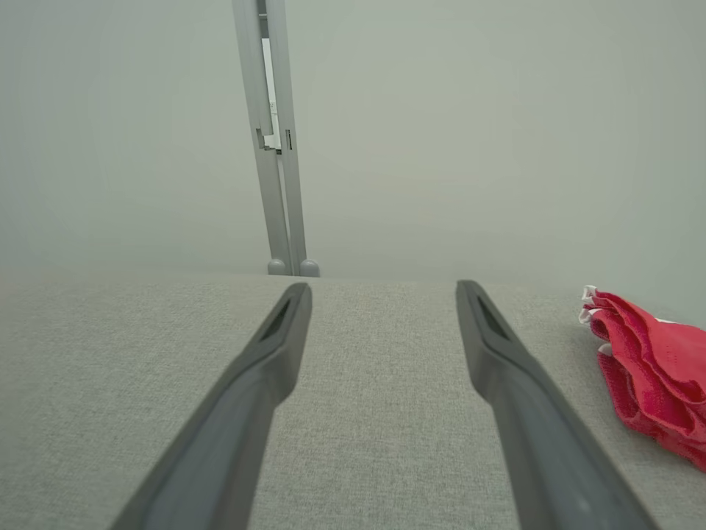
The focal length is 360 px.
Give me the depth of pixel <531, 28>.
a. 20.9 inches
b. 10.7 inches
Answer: a
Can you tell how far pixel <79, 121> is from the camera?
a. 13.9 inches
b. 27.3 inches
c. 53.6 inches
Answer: b
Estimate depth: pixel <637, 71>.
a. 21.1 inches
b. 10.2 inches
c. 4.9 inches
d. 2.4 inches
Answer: a
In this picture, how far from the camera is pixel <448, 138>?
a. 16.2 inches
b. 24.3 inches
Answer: b
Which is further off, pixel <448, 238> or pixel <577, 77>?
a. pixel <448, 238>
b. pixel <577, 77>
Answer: a
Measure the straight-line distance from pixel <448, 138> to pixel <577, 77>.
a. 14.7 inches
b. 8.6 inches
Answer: b
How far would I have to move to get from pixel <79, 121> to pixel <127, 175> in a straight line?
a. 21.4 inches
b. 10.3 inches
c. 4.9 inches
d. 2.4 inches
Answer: c
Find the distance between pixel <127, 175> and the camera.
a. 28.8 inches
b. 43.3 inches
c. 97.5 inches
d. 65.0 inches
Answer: a
